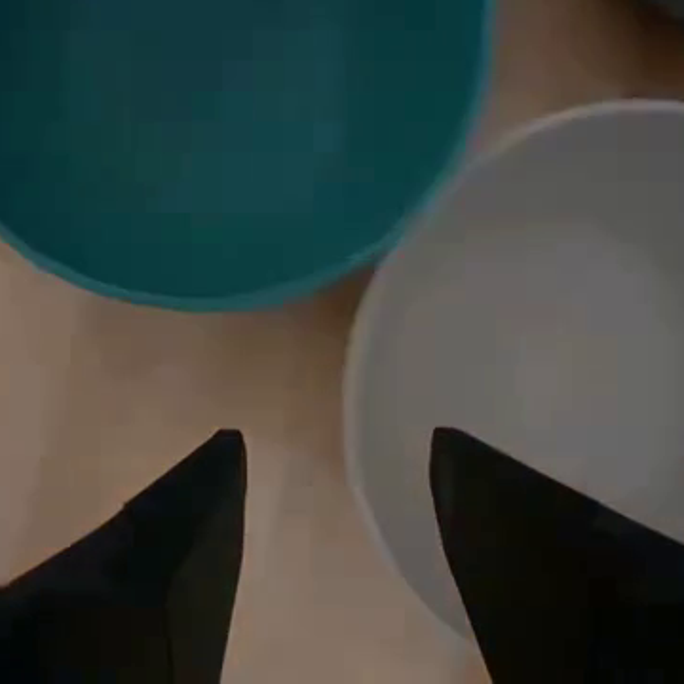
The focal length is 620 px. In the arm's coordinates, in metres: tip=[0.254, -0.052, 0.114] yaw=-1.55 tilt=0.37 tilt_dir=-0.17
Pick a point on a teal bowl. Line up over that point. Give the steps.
Teal bowl: at (189, 132)
Where the gripper would land: (292, 402)
Gap right in the picture ≈ -0.036 m
Gap up in the picture ≈ 0.092 m
Picture right, in the arm's axes = (cos(yaw), sin(yaw)) = (cos(-1.55), sin(-1.55)) = (0.021, -1.000)
Picture up, in the arm's axes = (-sin(yaw), cos(yaw)) = (1.000, 0.021)
Move = gap right × picture right + gap up × picture up = -0.036 × (0.021, -1.000) + 0.092 × (1.000, 0.021) = (0.091, 0.038) m
Goal = tip + move = (0.254, -0.052) + (0.091, 0.038) = (0.345, -0.014) m
Distance to move = √(0.091² + 0.038²) = 0.099 m
Already lined up (within 0.02 m)? 0.099 ≥ 0.02, so no
